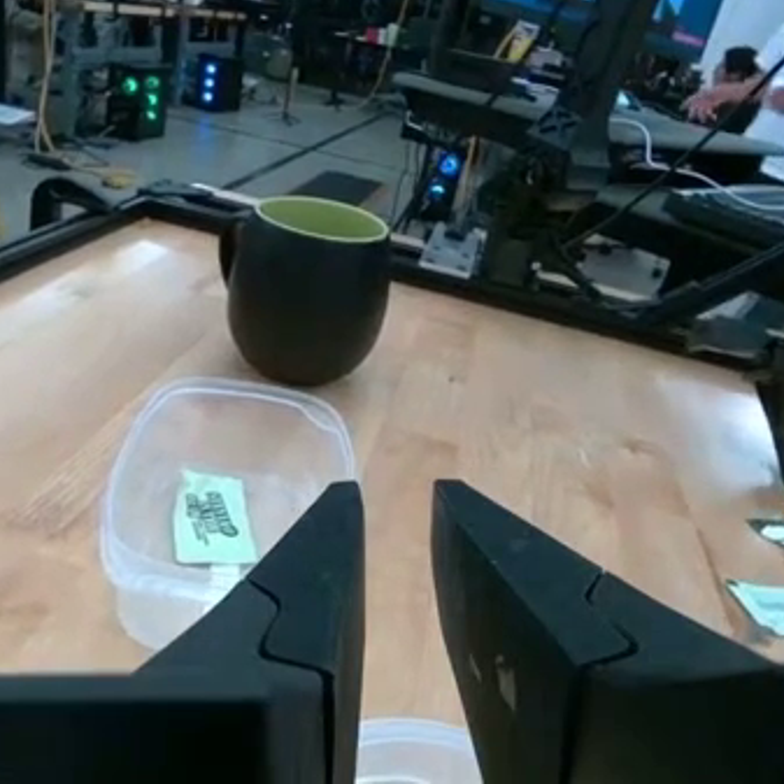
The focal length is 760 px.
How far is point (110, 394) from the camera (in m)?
0.439
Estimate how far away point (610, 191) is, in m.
1.022
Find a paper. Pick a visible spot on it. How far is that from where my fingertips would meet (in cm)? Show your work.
Where the fingertips would meet: pixel (392, 504), depth ≈ 11.0 cm
Paper: pixel (210, 517), depth ≈ 35.2 cm
Forward = object depth - fingertip depth = 35.2 - 11.0 = 24.2 cm
Right of the fingertips ≈ -6.3 cm
Down from the fingertips ≈ 4.9 cm
Total distance = √(forward² + right² + down²) = √(24.2² + (-6.3)² + 4.9²) = 25.5 cm
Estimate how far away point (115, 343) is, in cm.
49.9
